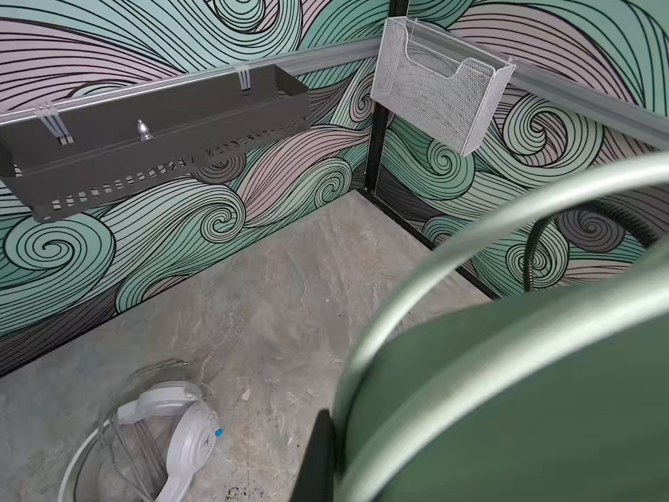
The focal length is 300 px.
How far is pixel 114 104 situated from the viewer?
1.423ft

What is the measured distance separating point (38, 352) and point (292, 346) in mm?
512

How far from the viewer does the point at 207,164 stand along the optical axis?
0.441 metres

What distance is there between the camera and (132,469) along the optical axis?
1.586 ft

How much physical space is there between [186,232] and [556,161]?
0.776m

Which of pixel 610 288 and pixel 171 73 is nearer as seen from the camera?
pixel 610 288

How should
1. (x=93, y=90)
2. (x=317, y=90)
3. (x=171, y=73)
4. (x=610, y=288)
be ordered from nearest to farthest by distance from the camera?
(x=610, y=288), (x=93, y=90), (x=171, y=73), (x=317, y=90)

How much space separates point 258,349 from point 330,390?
0.168 meters

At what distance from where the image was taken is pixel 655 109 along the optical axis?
0.436m

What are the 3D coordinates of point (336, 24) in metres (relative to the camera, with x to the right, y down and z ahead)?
(0.004, -0.434, 0.614)

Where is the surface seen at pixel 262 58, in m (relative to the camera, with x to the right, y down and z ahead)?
(-0.134, -0.333, 0.556)

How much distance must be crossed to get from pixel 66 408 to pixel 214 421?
0.289 metres

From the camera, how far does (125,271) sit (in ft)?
2.089

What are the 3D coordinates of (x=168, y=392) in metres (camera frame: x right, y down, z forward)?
(-0.261, 0.208, 0.469)

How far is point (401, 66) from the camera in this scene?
2.069 ft

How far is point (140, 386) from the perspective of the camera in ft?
1.850

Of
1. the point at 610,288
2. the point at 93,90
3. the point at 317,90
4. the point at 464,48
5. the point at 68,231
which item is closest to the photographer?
the point at 610,288

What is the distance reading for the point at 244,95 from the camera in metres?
0.543

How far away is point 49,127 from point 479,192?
0.790m

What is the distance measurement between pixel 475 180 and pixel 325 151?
388mm

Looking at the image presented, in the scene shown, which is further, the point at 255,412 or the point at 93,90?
the point at 255,412

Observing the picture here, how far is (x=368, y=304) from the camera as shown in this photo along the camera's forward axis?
0.694 meters
